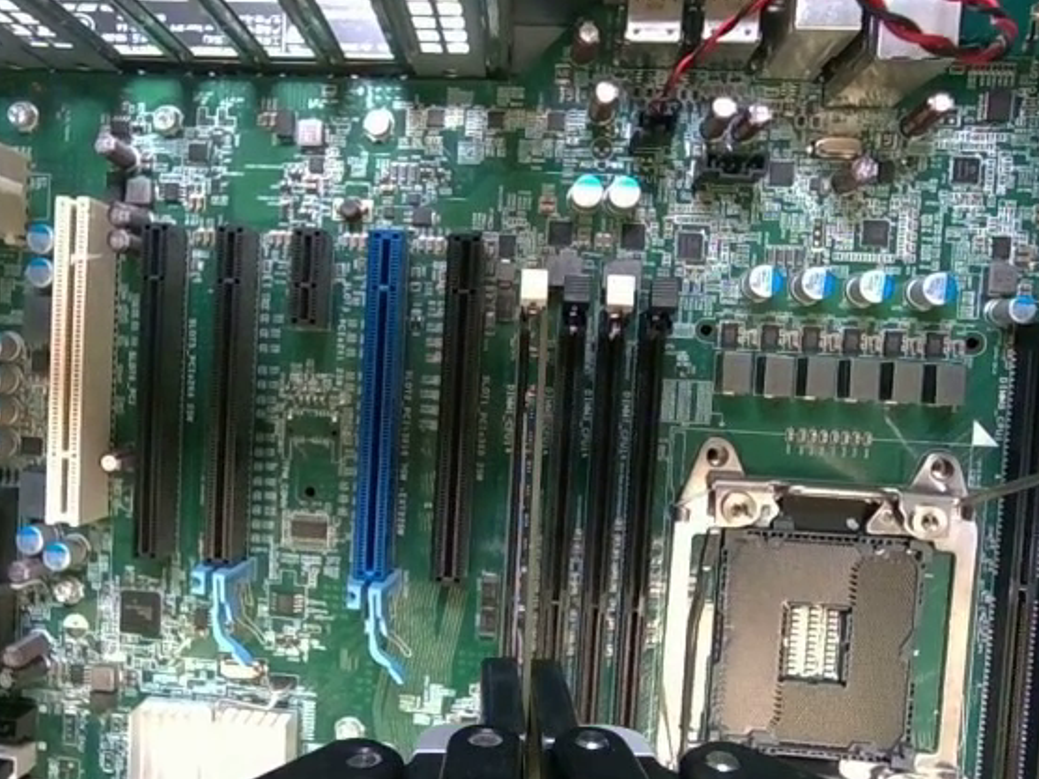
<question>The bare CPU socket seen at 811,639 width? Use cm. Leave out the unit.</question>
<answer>4.9</answer>
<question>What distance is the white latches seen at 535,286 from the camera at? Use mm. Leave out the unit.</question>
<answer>177</answer>
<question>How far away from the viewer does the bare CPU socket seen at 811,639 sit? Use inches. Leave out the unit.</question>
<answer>7.5</answer>
